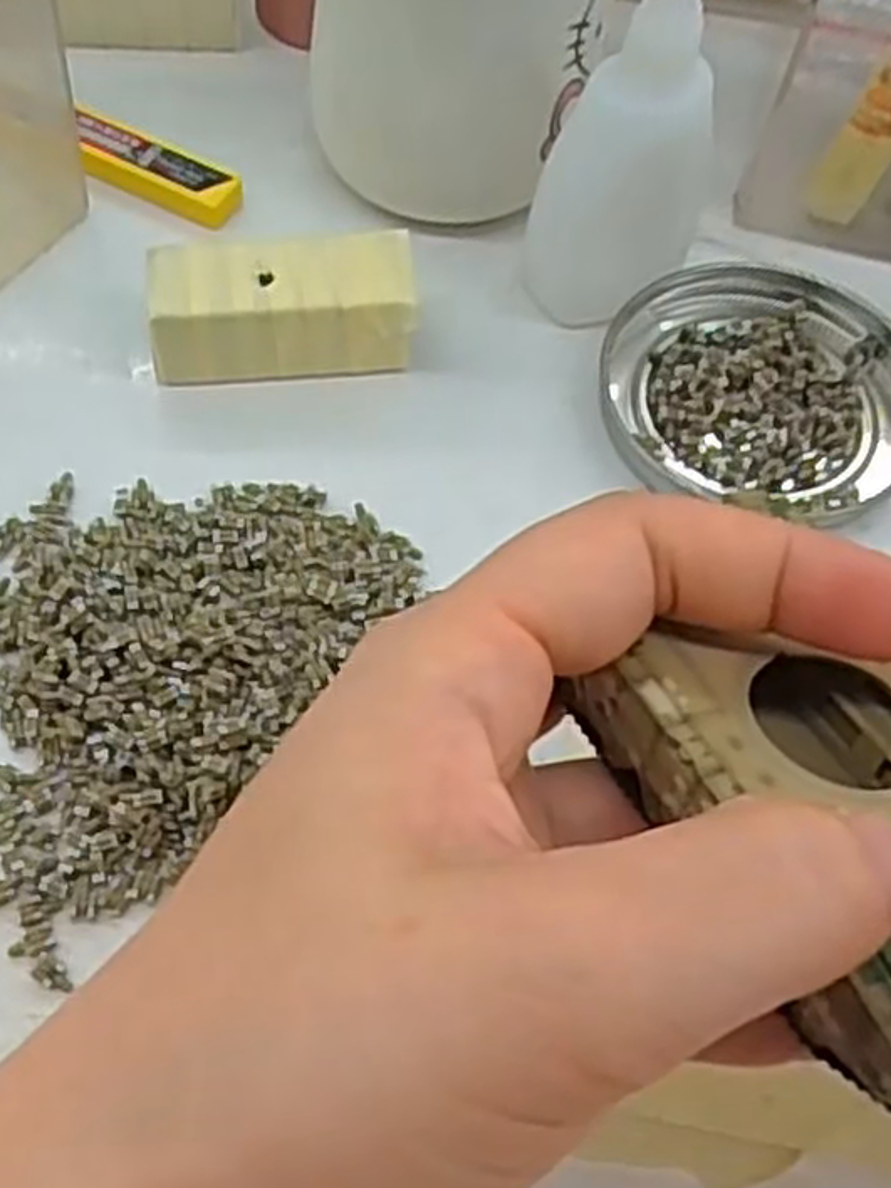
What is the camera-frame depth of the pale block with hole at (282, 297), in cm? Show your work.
Opposite edges: (147, 315), (418, 300)
Actual span across the line of sight ≈ 6.9 cm
Span in the image = √((418 - 147)² + (315 - 300)²) = 271 px
Focal length ≈ 1190 px
Depth = focal length × actual span / span in the image = 1190 × 6.9 / 271 = 30.3 cm
